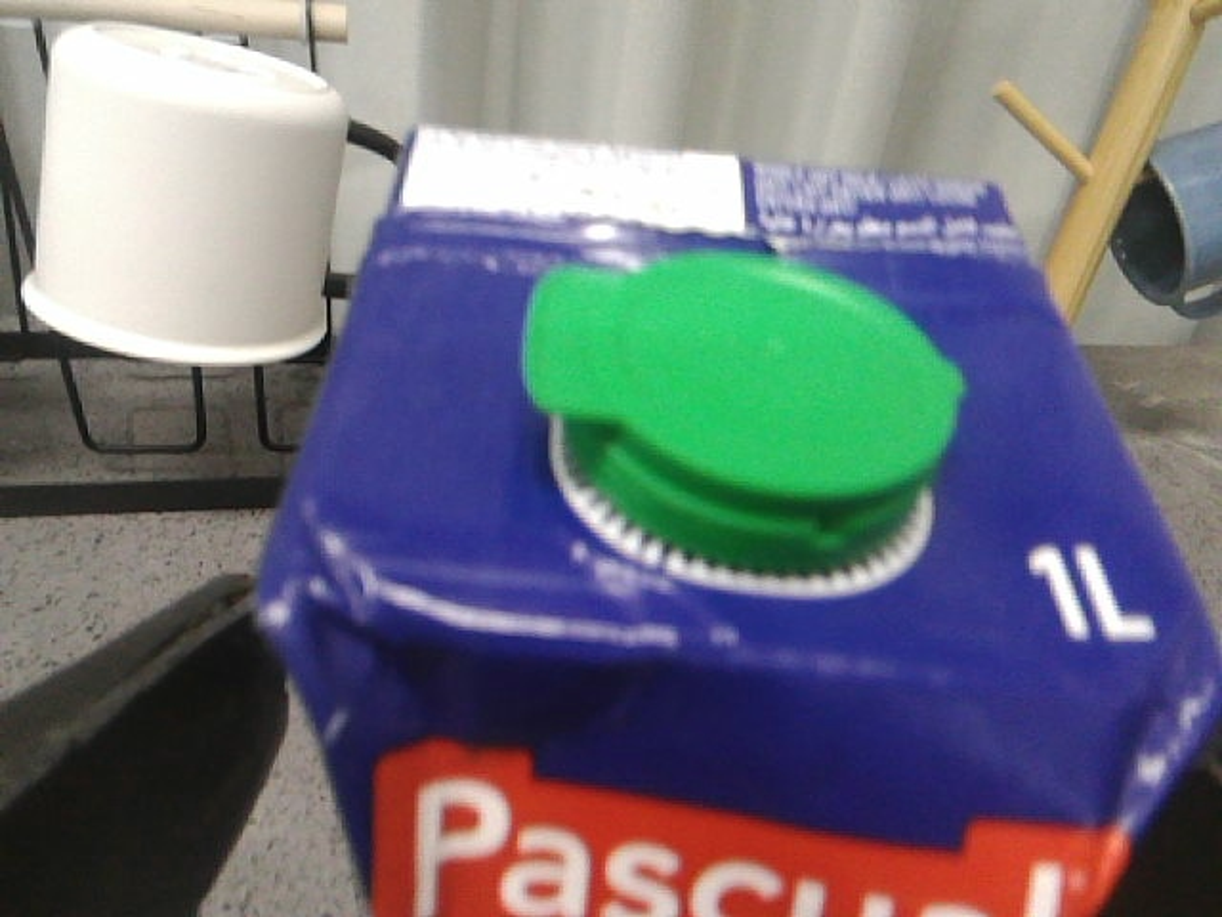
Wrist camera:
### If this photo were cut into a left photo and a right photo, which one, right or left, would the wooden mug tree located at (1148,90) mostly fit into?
Right

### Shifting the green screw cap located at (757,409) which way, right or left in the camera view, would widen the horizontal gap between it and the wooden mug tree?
Left

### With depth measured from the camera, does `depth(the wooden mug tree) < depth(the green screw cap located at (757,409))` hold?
No

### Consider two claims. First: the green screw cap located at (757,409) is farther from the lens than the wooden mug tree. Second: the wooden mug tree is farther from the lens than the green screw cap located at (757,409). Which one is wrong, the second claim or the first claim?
The first claim

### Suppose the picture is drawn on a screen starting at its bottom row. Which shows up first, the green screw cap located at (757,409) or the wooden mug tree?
The green screw cap

